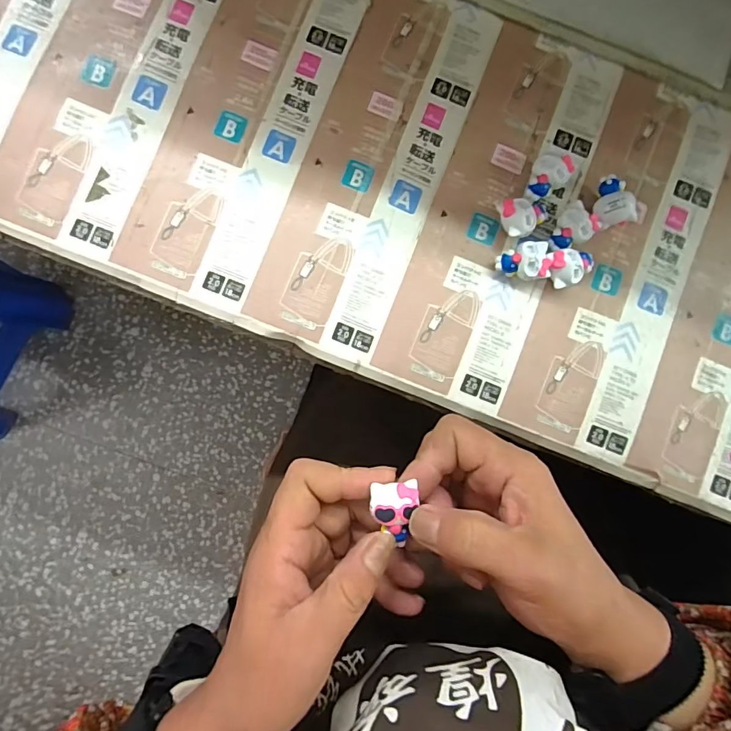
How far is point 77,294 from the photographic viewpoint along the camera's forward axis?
104.7 centimetres

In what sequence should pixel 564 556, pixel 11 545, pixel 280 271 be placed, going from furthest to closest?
pixel 11 545 > pixel 280 271 > pixel 564 556

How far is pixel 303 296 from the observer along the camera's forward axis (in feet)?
1.039

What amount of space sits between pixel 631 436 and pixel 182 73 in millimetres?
402

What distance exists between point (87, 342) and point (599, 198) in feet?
3.436

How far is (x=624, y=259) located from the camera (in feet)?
1.098

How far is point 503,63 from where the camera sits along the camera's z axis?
33.8 centimetres

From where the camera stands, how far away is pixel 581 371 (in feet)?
1.075

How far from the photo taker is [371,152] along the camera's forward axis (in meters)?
0.327

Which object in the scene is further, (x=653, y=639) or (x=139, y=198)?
(x=139, y=198)

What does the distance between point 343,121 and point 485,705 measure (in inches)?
13.93

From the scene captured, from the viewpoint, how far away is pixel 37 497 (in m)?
1.008

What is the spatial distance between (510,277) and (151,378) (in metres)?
0.909

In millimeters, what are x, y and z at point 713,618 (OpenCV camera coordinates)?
(198, 144, 265)

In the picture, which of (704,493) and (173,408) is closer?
(704,493)

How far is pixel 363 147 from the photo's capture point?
32.7 centimetres

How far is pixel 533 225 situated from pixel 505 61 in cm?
13.0

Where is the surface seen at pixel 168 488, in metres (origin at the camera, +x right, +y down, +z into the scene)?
(-0.428, 0.267, 1.013)

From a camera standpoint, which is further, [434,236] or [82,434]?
[82,434]

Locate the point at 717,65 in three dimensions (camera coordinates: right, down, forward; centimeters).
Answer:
(24.9, -21.2, 32.9)

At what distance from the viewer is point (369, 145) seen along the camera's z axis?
0.327 metres

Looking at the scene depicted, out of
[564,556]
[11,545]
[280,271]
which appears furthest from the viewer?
[11,545]

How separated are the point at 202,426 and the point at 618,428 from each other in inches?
34.93
